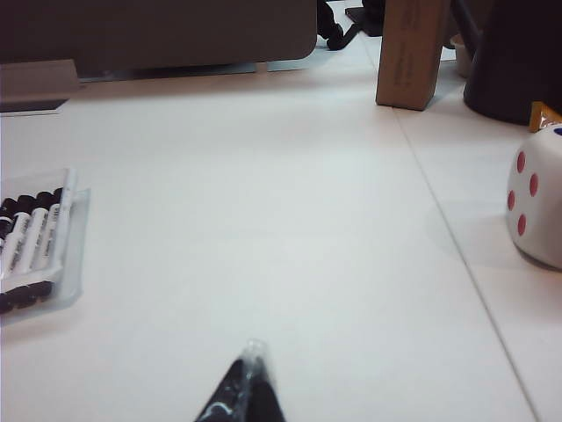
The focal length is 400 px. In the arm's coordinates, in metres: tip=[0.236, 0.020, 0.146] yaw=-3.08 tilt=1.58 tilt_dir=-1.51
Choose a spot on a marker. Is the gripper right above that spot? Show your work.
Marker: pixel (44, 200)
Spot straight below the gripper: below the image
Offset right in the image: about -0.238 m
Offset up in the image: about 0.268 m
Image right, in the arm's axes = (cos(yaw), sin(yaw)) = (cos(-3.08), sin(-3.08)) = (-0.998, -0.062)
Image up, in the arm's axes = (-sin(yaw), cos(yaw)) = (0.062, -0.998)
Move = offset right * image right + offset up * image up = -0.238 * (-0.998, -0.062) + 0.268 * (0.062, -0.998) = (0.254, -0.253) m
Target = tip + move = (0.236, 0.020) + (0.254, -0.253) = (0.490, -0.233) m
Distance to move = sqrt(0.254^2 + (-0.253)^2) = 0.359 m
Lined up (within 0.02 m)? 0.359 >= 0.02, so no
